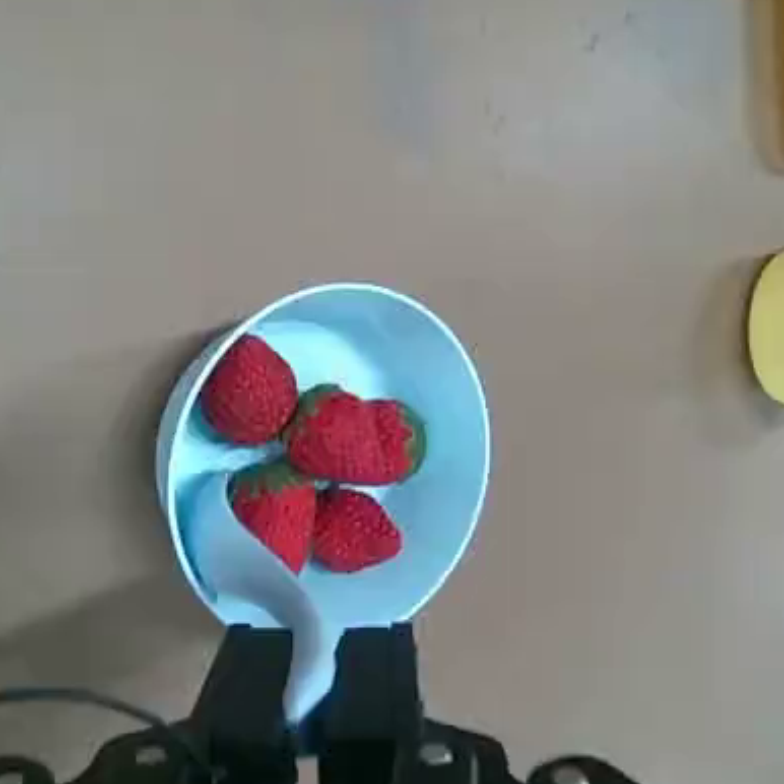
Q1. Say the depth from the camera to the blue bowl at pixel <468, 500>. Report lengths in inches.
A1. 11.3 in

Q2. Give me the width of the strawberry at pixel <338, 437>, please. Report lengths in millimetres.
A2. 28 mm

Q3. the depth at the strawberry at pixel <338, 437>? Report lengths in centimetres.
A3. 25.6 cm

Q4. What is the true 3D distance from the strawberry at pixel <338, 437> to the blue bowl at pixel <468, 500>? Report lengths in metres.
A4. 0.060 m

